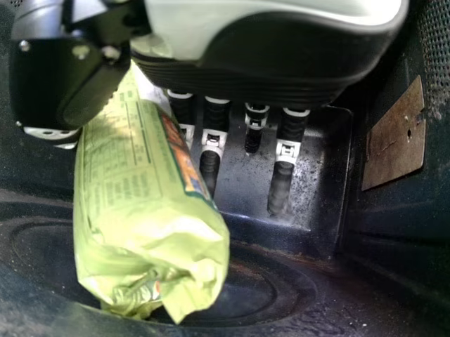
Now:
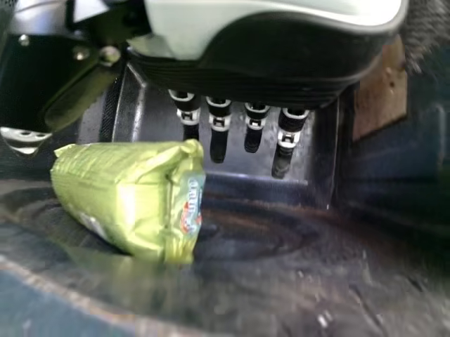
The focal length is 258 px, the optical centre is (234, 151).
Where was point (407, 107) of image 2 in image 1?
[424, 159]
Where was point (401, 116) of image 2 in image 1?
[417, 170]
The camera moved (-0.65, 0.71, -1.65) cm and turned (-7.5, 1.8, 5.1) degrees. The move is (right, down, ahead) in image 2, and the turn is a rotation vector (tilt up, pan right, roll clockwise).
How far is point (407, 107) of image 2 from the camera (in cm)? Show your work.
Same point in image 1: (424, 159)
Lens distortion: too large to triangulate
Depth ≈ 13.7 cm
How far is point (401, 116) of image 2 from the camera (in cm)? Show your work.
Same point in image 1: (417, 170)
Lens distortion: too large to triangulate
Depth ≈ 14.6 cm
